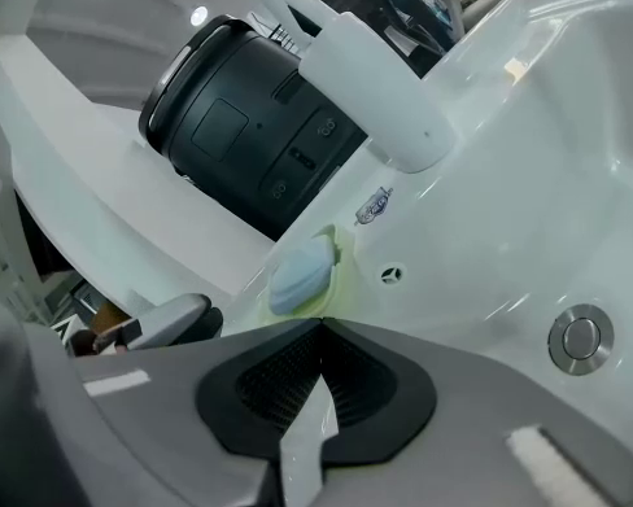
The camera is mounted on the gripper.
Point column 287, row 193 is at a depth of 0.563 m.
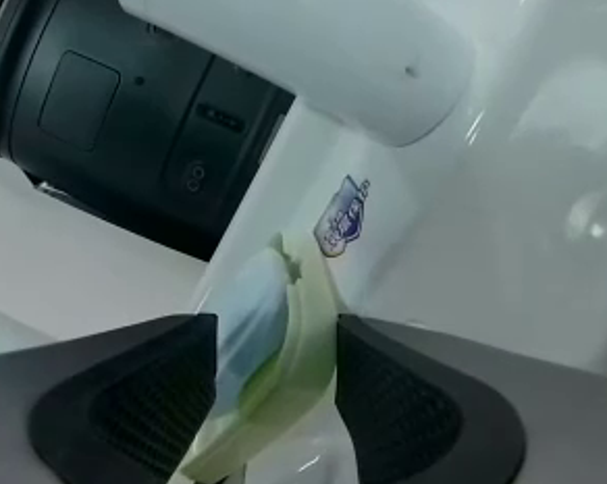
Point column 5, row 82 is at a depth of 0.375 m.
